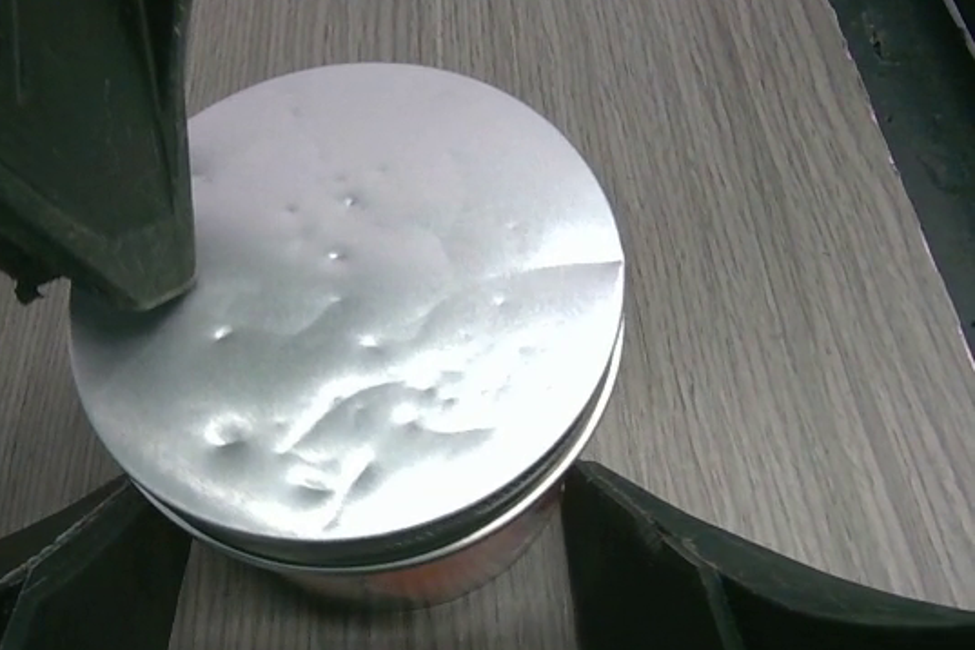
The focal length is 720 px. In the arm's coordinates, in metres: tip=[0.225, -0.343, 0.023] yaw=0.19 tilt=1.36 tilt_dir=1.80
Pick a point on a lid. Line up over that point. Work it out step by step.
Lid: pixel (391, 336)
Spot straight below the gripper: (379, 474)
Error right in the picture ~ 0.012 m
Error up in the picture ~ -0.002 m
Picture right, in the arm's axes = (cos(yaw), sin(yaw)) = (cos(0.19), sin(0.19)) = (0.982, 0.189)
Picture up, in the arm's axes = (-sin(yaw), cos(yaw)) = (-0.189, 0.982)
Move = error right * picture right + error up * picture up = 0.012 * (0.982, 0.189) + (-0.002) * (-0.189, 0.982) = (0.012, 0.000) m
Goal = tip + move = (0.225, -0.343) + (0.012, 0.000) = (0.237, -0.343) m
Length of the move = sqrt(0.012**2 + 0.000**2) = 0.012 m
Lined up to begin with (within 0.02 m)? 0.012 < 0.02, so yes
